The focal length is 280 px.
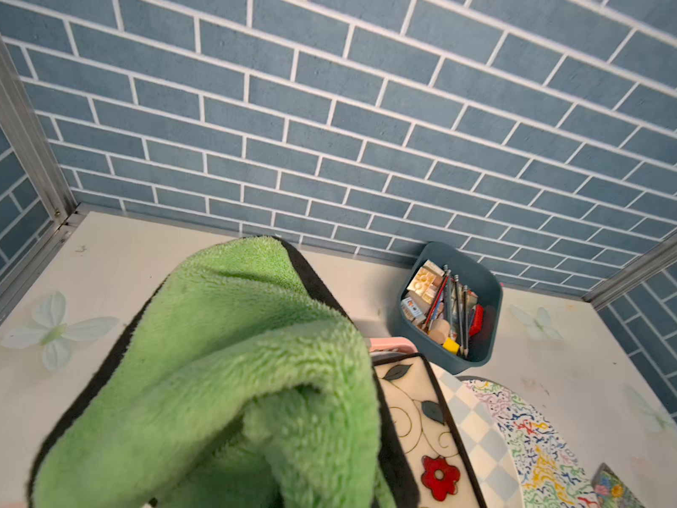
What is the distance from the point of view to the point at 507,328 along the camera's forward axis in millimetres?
597

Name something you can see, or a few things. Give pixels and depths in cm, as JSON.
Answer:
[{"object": "green cloth", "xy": [235, 374], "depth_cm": 5.5}]

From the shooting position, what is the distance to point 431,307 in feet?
1.660

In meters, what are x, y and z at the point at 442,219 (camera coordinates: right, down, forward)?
(0.199, -0.060, 0.563)

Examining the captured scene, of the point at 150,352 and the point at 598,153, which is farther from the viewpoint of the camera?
the point at 598,153

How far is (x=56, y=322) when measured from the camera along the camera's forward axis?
355 millimetres

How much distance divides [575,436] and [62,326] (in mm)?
796

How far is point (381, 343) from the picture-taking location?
1.247 ft

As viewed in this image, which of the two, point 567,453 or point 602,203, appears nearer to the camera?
point 567,453

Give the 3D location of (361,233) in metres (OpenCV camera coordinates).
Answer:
(0.045, -0.035, 0.579)

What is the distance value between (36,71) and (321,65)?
1.254 feet

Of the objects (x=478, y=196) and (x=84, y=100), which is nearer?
(x=84, y=100)

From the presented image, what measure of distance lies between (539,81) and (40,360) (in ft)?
2.359

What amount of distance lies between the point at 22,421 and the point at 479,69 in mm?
662

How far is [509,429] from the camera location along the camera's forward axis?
0.411 meters

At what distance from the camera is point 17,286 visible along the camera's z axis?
373 millimetres

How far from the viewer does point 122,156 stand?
458 mm

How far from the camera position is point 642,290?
66.0 centimetres
